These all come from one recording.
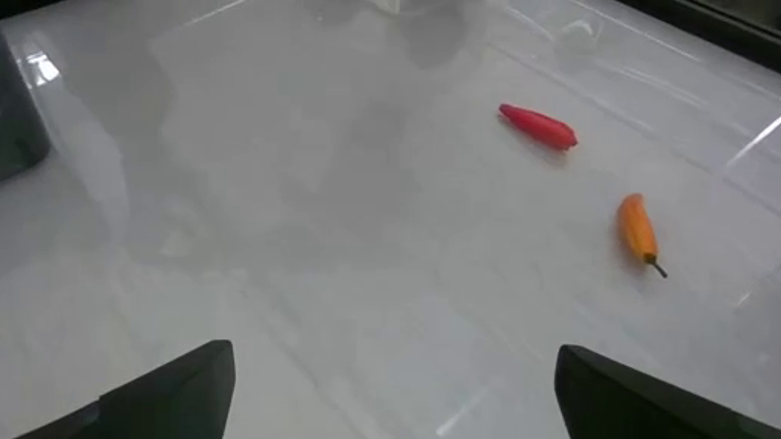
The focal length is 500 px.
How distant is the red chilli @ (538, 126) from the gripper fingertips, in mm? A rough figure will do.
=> 270 mm
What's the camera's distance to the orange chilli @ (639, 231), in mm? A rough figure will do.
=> 275 mm
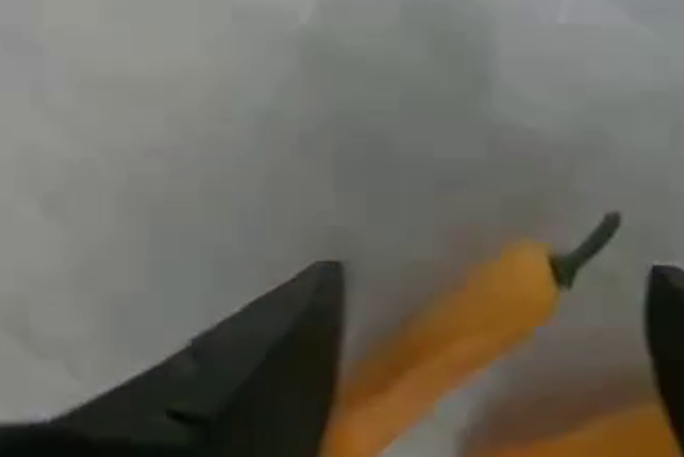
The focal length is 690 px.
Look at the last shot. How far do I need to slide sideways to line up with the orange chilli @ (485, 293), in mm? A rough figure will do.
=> left: 3 mm
